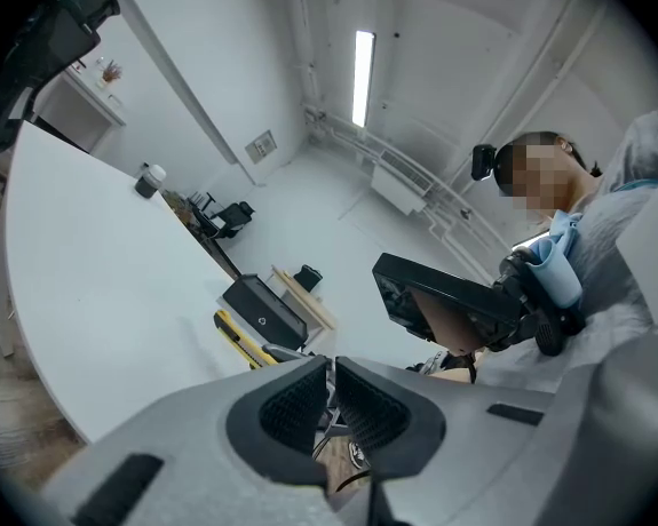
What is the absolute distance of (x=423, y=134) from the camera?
1.97 m

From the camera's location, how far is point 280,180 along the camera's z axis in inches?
129.93

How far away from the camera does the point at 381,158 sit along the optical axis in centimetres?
229.8

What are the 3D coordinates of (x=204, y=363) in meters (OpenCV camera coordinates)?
(-0.199, 0.156, 0.214)

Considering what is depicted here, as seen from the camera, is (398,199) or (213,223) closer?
(213,223)

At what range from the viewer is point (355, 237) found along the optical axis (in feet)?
9.62

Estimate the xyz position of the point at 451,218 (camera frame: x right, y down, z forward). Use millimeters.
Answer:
(1871, -700, 2300)

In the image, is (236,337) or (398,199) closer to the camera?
(236,337)

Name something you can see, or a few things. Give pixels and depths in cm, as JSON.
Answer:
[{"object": "knife", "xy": [242, 337], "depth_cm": 21.9}]

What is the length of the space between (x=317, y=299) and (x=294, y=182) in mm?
2311

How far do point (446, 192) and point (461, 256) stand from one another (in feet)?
3.42

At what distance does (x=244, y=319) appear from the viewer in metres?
0.40

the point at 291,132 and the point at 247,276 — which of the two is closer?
the point at 247,276

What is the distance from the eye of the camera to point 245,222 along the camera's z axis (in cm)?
274.0

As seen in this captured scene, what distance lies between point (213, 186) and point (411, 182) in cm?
324.7

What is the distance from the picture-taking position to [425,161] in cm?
232.5

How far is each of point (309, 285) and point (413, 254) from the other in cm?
183.1

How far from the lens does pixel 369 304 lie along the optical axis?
2668mm
